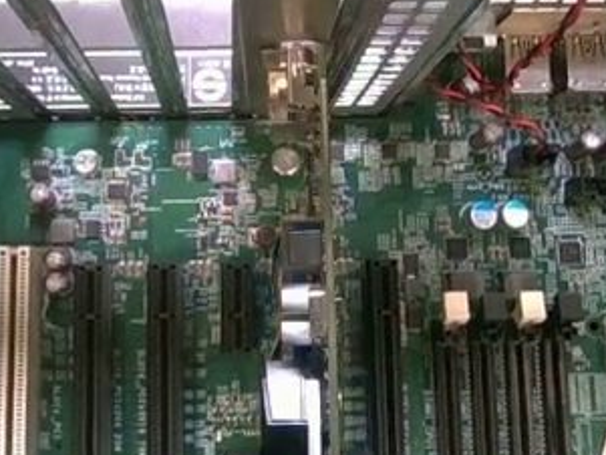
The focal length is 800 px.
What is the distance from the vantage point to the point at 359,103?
0.22 meters

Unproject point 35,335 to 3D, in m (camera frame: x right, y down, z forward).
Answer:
(-0.074, 0.030, 0.217)

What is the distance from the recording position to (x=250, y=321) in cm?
22.8

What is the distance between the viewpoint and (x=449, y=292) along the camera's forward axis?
0.22 m

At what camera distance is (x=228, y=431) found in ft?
0.74

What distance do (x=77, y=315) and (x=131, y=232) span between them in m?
0.03

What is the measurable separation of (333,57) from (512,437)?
4.78 inches

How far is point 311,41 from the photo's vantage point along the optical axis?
17.1 cm

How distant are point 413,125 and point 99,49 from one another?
0.344ft

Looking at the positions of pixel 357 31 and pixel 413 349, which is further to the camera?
pixel 413 349

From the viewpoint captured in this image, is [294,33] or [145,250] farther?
[145,250]

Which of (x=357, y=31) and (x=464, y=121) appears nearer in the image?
(x=357, y=31)

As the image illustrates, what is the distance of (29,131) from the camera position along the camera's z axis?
22.9 centimetres

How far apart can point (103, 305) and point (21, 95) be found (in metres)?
0.06

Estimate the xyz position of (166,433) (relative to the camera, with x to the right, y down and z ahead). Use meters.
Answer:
(-0.039, 0.058, 0.224)

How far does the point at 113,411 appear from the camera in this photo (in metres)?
0.22

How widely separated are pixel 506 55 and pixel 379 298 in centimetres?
7.8

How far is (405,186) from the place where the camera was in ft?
0.78

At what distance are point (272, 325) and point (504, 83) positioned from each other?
9.4cm

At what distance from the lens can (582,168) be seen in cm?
24.2

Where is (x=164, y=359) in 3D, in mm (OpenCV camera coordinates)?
(-40, 37, 225)
